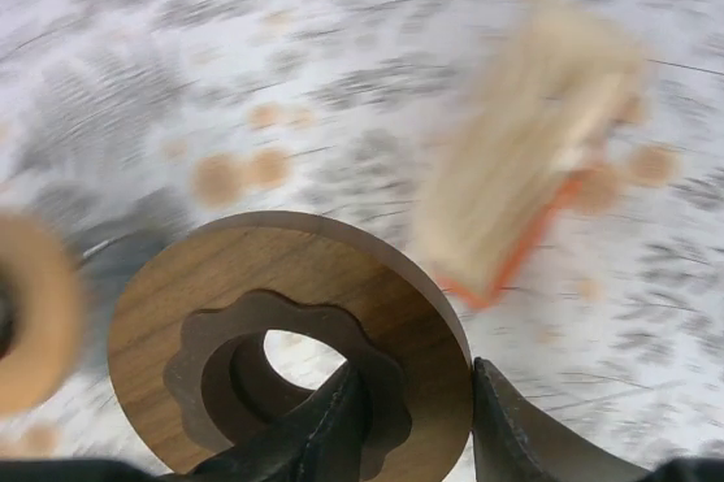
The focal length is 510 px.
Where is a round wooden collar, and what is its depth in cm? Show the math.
Position in the image: (42, 283)
Opposite edges: (42, 228), (42, 400)
Apparent span = 400 - 228 = 172 px
Physical span ~ 9.5 cm
Depth = focal length * physical span / apparent span = 510 * 9.5 / 172 = 28.2 cm
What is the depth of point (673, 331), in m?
0.328
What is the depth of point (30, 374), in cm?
27.3
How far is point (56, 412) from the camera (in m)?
0.395
